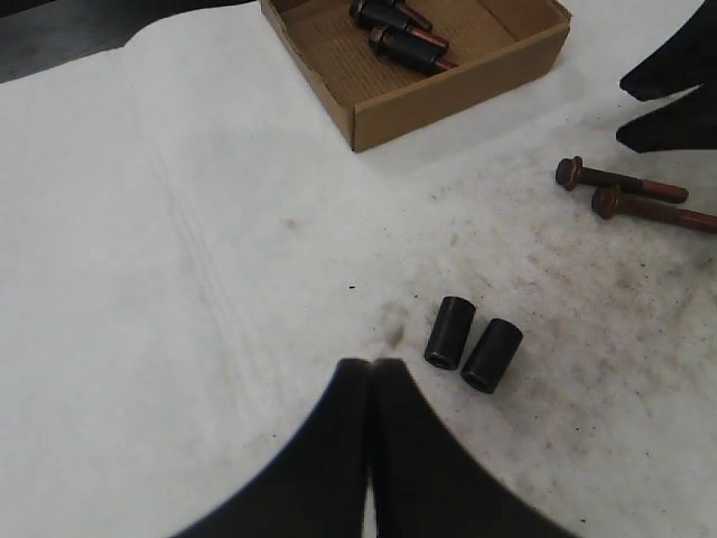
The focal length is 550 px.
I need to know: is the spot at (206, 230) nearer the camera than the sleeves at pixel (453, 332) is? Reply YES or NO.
NO
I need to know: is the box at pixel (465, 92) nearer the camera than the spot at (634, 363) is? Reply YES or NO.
NO
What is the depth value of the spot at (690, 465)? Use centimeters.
It's roughly 25.8 cm from the lens.
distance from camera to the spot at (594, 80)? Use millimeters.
378 mm.
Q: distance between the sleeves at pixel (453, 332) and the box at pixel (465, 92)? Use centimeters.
roughly 15.9 cm
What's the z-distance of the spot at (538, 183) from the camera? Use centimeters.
The camera is 33.7 cm from the spot at (538, 183).
